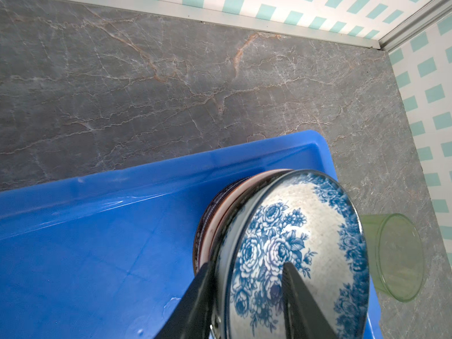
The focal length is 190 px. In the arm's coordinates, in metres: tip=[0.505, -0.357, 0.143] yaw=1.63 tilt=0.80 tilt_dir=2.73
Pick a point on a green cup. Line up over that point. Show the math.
Green cup: pixel (393, 239)
Spot straight below the gripper: (196, 243)
Gap right in the image ≈ 0.189 m
Gap up in the image ≈ 0.003 m
Image right, in the arm's axes = (cos(yaw), sin(yaw)) = (cos(1.63), sin(1.63)) = (-0.059, 0.998)
Image up, in the arm's axes = (-sin(yaw), cos(yaw)) = (-0.998, -0.059)
Move = gap right × image right + gap up × image up = 0.189 × (-0.059, 0.998) + 0.003 × (-0.998, -0.059) = (-0.014, 0.188) m
New position = tip + move = (0.505, -0.357) + (-0.014, 0.188) = (0.491, -0.169) m
Length of the move = √((-0.014)² + 0.188²) = 0.189 m
Lined up already (within 0.02 m)? 0.189 ≥ 0.02, so no
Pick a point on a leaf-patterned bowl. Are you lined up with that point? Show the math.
Leaf-patterned bowl: pixel (295, 223)
Spot straight below the gripper: (196, 243)
Gap right in the image ≈ 0.057 m
Gap up in the image ≈ 0.022 m
Image right, in the arm's axes = (cos(yaw), sin(yaw)) = (cos(1.63), sin(1.63)) = (-0.059, 0.998)
Image up, in the arm's axes = (-sin(yaw), cos(yaw)) = (-0.998, -0.059)
Move = gap right × image right + gap up × image up = 0.057 × (-0.059, 0.998) + 0.022 × (-0.998, -0.059) = (-0.025, 0.056) m
New position = tip + move = (0.505, -0.357) + (-0.025, 0.056) = (0.480, -0.301) m
Length of the move = √((-0.025)² + 0.056²) = 0.061 m
Lined up (within 0.02 m)? 0.061 ≥ 0.02, so no
